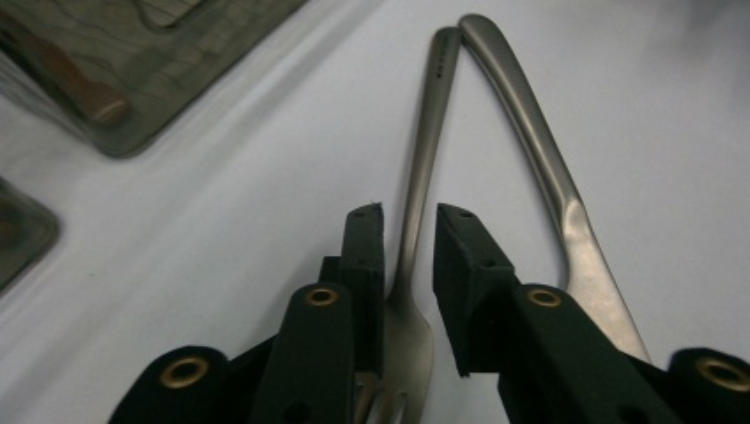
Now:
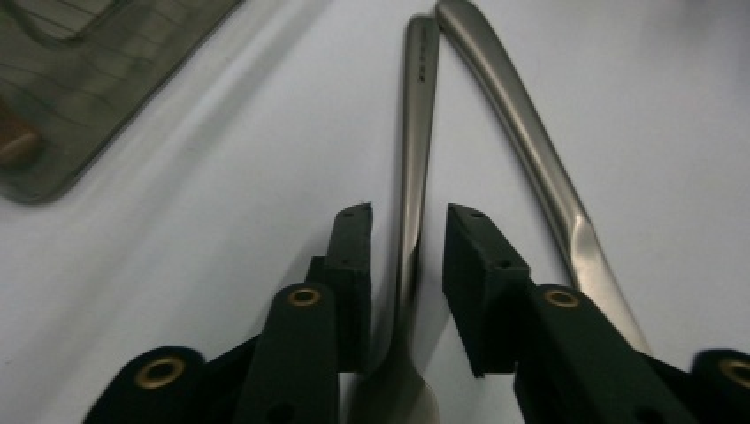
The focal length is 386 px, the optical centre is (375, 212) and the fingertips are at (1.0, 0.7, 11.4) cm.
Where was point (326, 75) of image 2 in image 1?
[361, 73]
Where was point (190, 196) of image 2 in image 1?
[241, 161]
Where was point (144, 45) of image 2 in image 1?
[214, 40]
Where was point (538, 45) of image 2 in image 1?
[548, 58]
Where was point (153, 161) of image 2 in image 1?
[212, 132]
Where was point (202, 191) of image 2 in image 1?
[251, 158]
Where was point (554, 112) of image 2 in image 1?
[559, 114]
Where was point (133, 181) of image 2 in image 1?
[196, 146]
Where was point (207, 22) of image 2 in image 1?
[266, 25]
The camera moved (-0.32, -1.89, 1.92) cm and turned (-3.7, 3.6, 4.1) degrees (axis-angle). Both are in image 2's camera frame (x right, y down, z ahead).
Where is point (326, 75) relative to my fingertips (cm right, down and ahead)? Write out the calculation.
Match in image 1: (361, 73)
Lens distortion: small
Corrected for the turn = (361, 73) rotated by (3.7, -3.6, -4.1) degrees = (325, 46)
Parallax in y = 46 − 75 = -29 px
Pixels from centre = 46 − 212 = -166 px
Depth = (focal length × move down − pixels from centre × move ahead) ÷ parallax = (386 × (-1.89) − (-166) × 1.92) ÷ (-29) = (-729.54 − (-318.72)) ÷ (-29) = -410.82 ÷ (-29) = 14.2 cm
Right of the camera = (x − centre x) × depth ÷ focal length = (326 − 375) × 14.2 ÷ 386 = -1.8 cm
Down from the camera = (y − centre y) × depth ÷ focal length = (75 − 212) × 14.2 ÷ 386 = -5.0 cm
Offset = (right, down, depth) − fingertips = (-1.8, -5.0, 14.2) − (1.0, 0.7, 11.4) = (-2.8, -5.7, 2.8) cm
Between the fingers? no
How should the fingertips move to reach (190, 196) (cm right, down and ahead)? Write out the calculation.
Match in image 1: (241, 161)
Lens distortion: small
Corrected for the turn = (241, 161) rotated by (3.7, -3.6, -4.1) degrees = (207, 145)
Parallax in y = 145 − 196 = -51 px
Pixels from centre = 145 − 212 = -67 px
Depth = (focal length × move down − pixels from centre × move ahead) ÷ parallax = (386 × (-1.89) − (-67) × 1.92) ÷ (-51) = (-729.54 − (-128.64)) ÷ (-51) = -600.9 ÷ (-51) = 11.8 cm
Right of the camera = (x − centre x) × depth ÷ focal length = (190 − 375) × 11.8 ÷ 386 = -5.7 cm
Down from the camera = (y − centre y) × depth ÷ focal length = (196 − 212) × 11.8 ÷ 386 = -0.5 cm
Offset = (right, down, depth) − fingertips = (-5.7, -0.5, 11.8) − (1.0, 0.7, 11.4) = (-6.7, -1.2, 0.4) cm
Between the fingers? no
